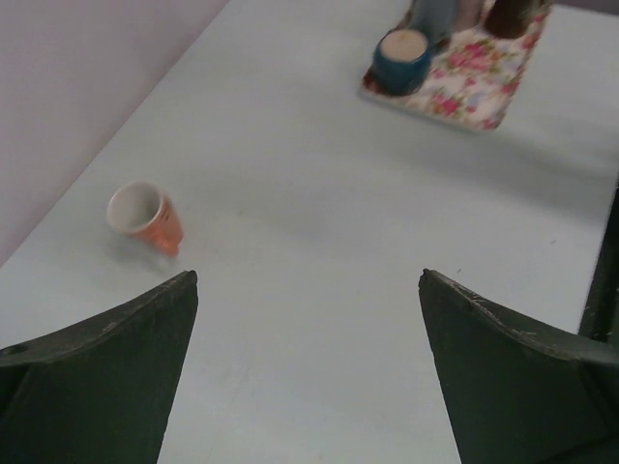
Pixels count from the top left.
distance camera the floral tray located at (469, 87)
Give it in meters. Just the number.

0.566

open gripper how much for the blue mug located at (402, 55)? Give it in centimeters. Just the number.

8.0

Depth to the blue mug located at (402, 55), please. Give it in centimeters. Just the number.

52.6

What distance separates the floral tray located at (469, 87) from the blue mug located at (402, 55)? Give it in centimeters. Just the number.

12.1

